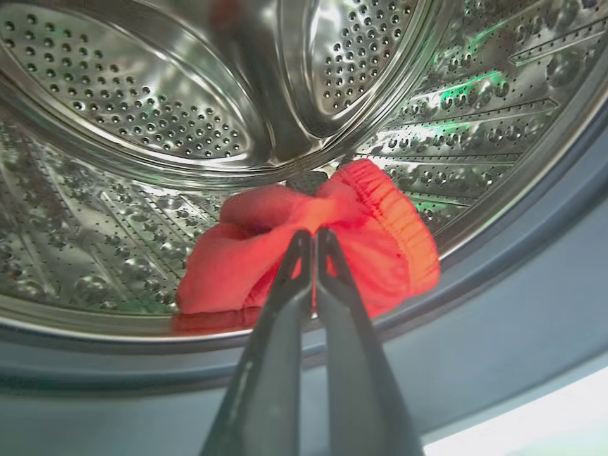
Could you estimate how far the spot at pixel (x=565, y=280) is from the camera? 6 in
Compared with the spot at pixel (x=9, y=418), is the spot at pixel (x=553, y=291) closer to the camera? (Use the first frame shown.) No
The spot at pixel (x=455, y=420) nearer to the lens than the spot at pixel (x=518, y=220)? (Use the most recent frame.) Yes
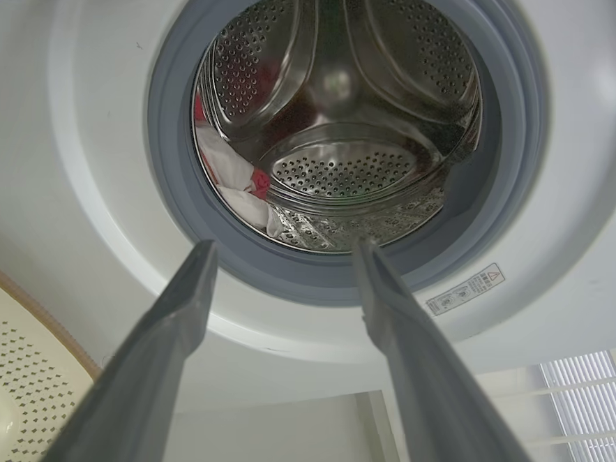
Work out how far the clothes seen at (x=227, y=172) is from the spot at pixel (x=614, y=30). 17 in
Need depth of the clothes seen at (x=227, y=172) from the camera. 20 in
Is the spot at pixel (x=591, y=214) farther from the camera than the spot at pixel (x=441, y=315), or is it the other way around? The spot at pixel (x=441, y=315)
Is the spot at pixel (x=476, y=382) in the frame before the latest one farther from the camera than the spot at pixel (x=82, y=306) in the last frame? No
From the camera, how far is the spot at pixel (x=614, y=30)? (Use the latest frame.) 9 in
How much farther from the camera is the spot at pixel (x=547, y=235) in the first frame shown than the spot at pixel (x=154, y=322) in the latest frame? 4 in
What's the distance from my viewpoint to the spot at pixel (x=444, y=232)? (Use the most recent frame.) 14 in
